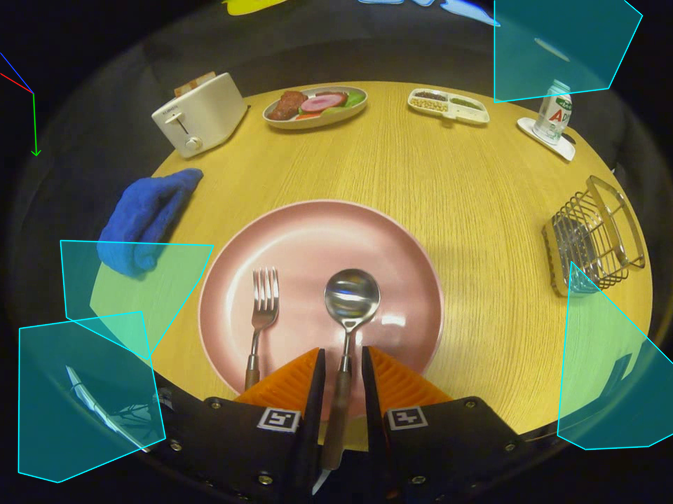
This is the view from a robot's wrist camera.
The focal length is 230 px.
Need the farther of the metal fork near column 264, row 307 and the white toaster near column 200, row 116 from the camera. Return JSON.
{"result": "white toaster"}
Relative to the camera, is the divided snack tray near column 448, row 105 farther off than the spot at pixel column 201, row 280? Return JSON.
{"result": true}
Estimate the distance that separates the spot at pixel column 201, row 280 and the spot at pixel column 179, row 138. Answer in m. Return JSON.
{"result_m": 0.324}
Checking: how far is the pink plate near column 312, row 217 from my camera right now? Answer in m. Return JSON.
{"result_m": 0.207}
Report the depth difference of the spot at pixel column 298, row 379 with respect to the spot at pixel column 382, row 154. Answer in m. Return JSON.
{"result_m": -0.171}
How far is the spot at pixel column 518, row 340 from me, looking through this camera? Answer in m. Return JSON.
{"result_m": 0.140}
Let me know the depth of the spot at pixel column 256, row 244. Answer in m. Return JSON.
{"result_m": 0.207}
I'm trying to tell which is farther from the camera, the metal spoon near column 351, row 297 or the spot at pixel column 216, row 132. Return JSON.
{"result": "spot at pixel column 216, row 132"}
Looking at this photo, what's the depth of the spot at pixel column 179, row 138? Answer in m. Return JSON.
{"result_m": 0.297}
